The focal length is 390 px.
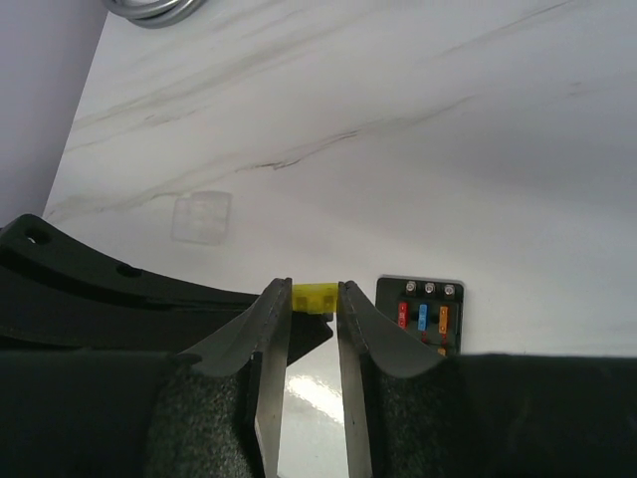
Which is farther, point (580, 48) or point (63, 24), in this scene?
point (63, 24)

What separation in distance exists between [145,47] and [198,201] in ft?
0.828

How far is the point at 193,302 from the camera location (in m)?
0.147

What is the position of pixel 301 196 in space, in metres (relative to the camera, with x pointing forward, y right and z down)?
(0.385, -0.020, -0.044)

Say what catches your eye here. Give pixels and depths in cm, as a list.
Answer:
- tabletop (468, 139): 31.9 cm
- fuse box (420, 311): 29.4 cm
- small yellow fuse (314, 296): 14.5 cm

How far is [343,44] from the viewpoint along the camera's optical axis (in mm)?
383

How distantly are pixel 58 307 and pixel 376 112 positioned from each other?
0.304 meters

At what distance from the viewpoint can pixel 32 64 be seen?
54.3 cm

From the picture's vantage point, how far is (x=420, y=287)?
318mm

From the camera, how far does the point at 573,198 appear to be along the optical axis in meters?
0.282

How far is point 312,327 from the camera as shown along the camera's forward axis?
15.5 centimetres

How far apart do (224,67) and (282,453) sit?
419 millimetres

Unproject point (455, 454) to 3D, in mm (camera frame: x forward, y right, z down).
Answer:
(34, 12, 18)

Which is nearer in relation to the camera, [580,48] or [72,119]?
[580,48]

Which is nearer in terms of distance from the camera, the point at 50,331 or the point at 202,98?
the point at 50,331

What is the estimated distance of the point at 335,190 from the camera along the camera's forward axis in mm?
368

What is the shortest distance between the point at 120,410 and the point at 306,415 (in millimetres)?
356

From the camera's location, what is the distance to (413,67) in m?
0.348
